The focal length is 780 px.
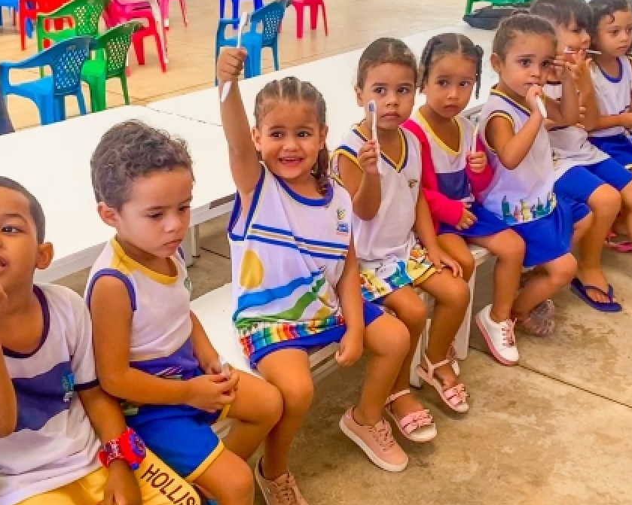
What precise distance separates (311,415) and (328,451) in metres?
0.19

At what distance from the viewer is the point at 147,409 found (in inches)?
69.2

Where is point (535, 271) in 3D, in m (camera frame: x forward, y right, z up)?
(3.17, 0.88, -0.08)

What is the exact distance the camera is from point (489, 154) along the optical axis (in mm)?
2892

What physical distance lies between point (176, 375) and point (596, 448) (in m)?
1.38

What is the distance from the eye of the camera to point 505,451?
242 centimetres

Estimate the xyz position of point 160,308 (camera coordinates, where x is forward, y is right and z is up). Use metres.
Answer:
(1.75, -0.35, -0.13)

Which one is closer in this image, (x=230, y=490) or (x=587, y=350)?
(x=230, y=490)

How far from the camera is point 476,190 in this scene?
291 centimetres

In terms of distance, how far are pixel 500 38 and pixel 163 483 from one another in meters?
2.00

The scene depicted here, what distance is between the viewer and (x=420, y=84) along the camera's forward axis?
8.73ft

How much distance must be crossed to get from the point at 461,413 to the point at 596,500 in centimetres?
50

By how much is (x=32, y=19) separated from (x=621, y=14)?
6179mm

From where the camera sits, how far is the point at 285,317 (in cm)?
212

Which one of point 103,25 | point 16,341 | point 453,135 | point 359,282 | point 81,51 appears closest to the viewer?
point 16,341

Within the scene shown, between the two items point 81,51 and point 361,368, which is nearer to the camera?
point 361,368

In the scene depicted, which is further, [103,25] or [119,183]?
[103,25]

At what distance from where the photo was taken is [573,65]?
3077 millimetres

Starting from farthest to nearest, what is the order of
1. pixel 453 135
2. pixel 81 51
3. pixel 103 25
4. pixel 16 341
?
pixel 103 25, pixel 81 51, pixel 453 135, pixel 16 341

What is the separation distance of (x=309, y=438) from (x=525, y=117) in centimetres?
139

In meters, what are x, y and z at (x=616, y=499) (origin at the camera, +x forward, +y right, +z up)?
(2.24, 0.85, -0.69)

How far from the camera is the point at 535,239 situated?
9.48ft

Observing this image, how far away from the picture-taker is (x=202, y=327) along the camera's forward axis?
2026 millimetres
